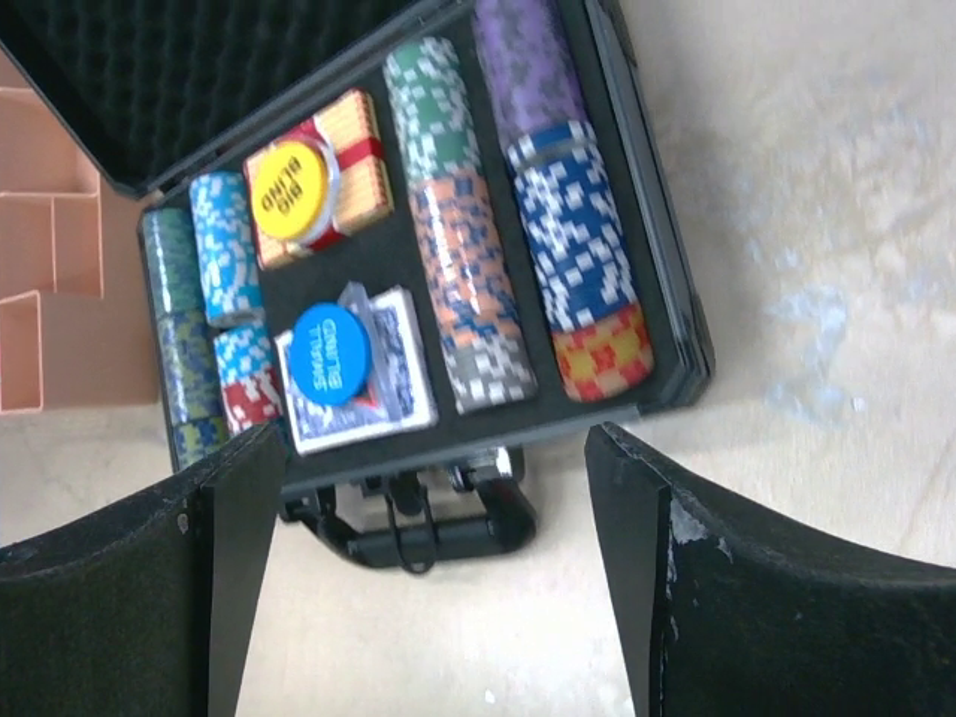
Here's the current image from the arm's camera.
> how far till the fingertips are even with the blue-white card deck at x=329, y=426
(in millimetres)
107 millimetres
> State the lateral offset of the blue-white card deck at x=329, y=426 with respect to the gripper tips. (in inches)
2.2 inches left
